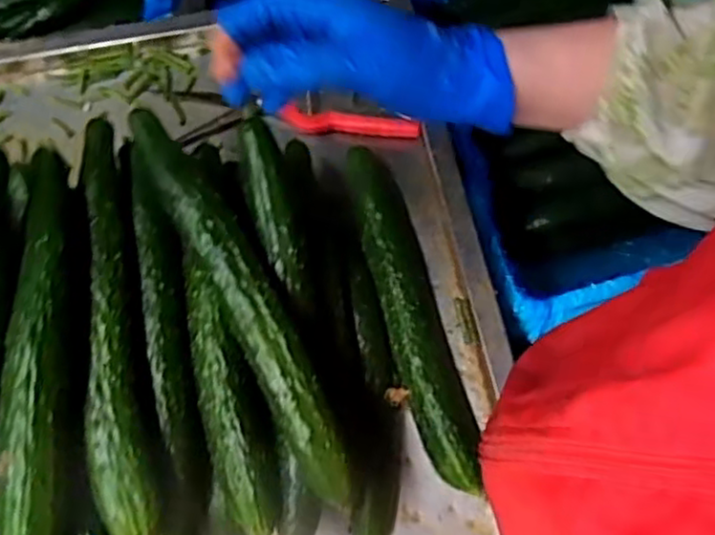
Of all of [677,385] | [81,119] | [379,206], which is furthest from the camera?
[81,119]

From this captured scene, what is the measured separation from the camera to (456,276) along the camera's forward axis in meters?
0.529

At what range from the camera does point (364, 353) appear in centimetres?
48.2

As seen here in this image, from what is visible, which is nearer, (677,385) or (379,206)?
(677,385)

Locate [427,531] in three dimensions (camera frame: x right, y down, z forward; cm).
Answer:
(4.8, 17.9, 47.3)

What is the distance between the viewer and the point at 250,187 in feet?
1.460

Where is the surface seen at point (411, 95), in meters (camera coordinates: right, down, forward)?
(0.027, -0.088, 0.355)

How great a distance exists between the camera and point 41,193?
0.412m

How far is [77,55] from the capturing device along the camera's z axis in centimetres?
62.3

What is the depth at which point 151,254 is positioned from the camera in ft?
1.442

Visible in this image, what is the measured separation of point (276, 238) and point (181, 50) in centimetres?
28.7

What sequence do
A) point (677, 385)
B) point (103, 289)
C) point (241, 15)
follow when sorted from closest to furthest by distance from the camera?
point (677, 385), point (241, 15), point (103, 289)

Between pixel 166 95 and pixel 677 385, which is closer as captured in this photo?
pixel 677 385

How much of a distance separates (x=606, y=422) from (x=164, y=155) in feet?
1.028

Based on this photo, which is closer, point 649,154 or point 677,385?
point 677,385

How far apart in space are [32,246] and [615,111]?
1.064 ft

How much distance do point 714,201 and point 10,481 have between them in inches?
15.69

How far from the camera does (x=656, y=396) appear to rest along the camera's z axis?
0.241 m

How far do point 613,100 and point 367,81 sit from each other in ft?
0.424

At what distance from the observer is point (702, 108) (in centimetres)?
36.0

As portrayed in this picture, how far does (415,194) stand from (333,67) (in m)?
0.236

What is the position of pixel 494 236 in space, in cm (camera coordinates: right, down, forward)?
(11.2, -2.5, 57.2)

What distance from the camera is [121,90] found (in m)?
0.616
